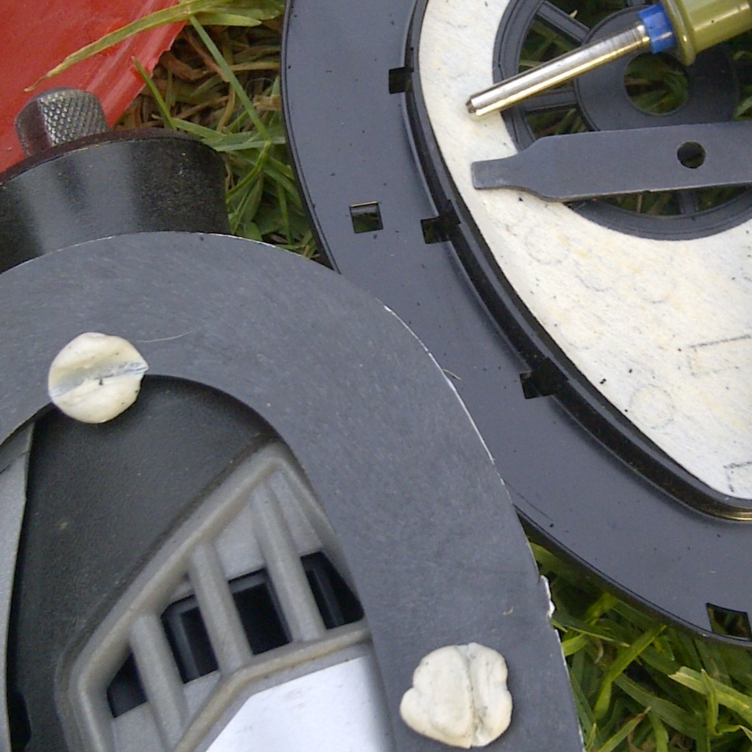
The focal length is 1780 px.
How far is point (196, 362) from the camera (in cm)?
20.1
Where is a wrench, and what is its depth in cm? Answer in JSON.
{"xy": [746, 153], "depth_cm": 24.7}
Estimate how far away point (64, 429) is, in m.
0.203
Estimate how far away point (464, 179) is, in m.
0.247
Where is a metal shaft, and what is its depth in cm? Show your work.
Position in the image: (560, 70)
Opposite edges: (469, 109), (648, 32)
Size in the image = √((648 − 469)² + (109 − 32)²) = 195 px
Actual size ≈ 2.7 cm
Distance = focal length × actual size ÷ size in the image = 1780 × 2.7 ÷ 195 = 24.6 cm
